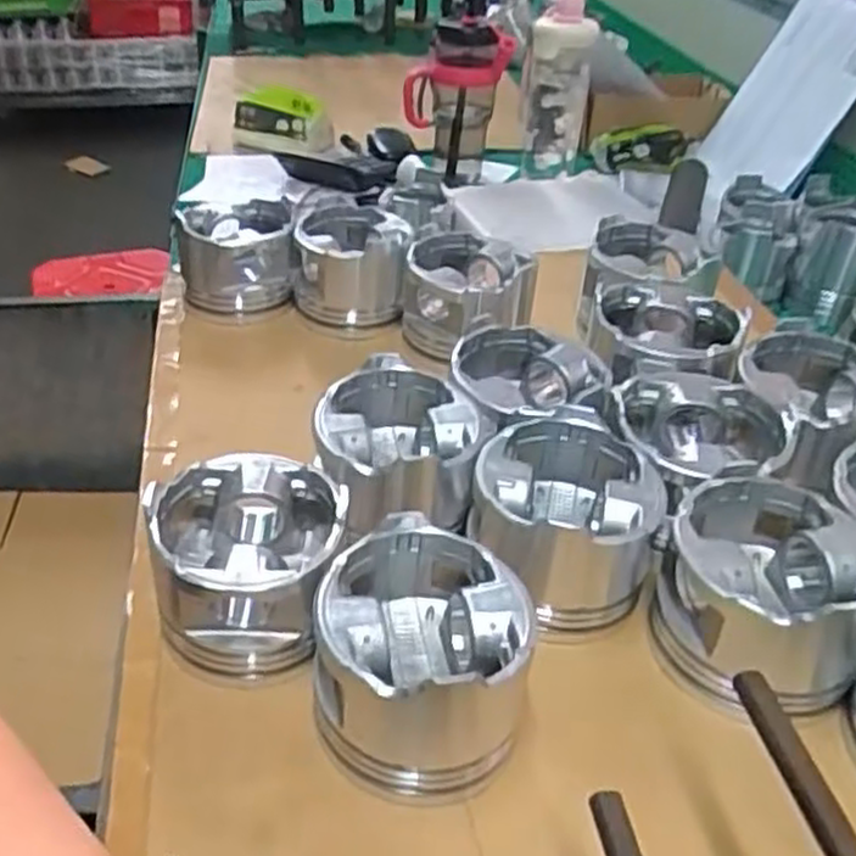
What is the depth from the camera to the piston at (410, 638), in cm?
42.9
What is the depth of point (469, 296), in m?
0.702
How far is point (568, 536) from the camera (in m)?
0.472
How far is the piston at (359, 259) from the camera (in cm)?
76.7
